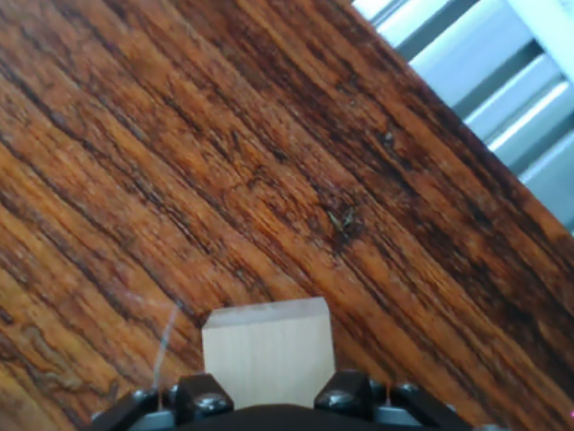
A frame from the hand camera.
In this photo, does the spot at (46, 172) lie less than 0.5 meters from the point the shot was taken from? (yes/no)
Yes.
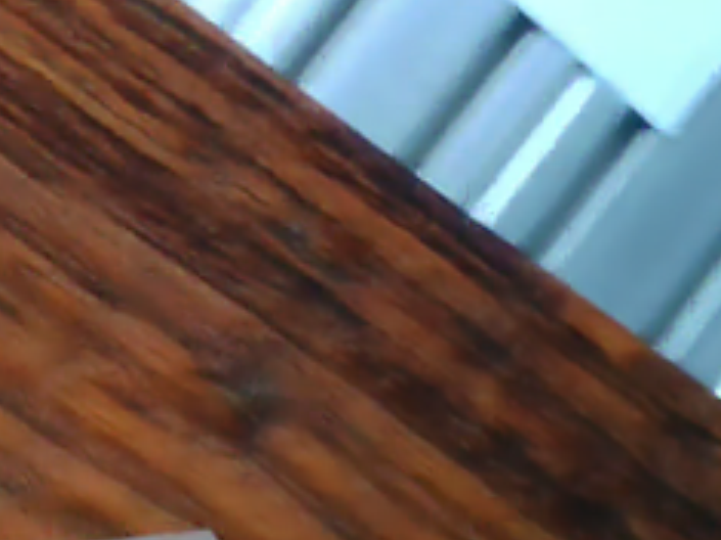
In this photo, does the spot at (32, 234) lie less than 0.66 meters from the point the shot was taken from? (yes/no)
Yes.
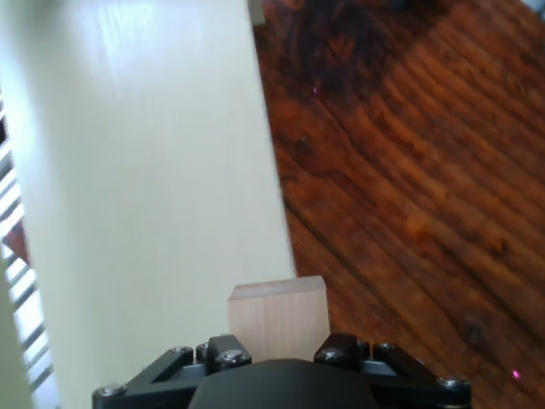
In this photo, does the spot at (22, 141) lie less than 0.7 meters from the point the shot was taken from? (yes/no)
Yes.
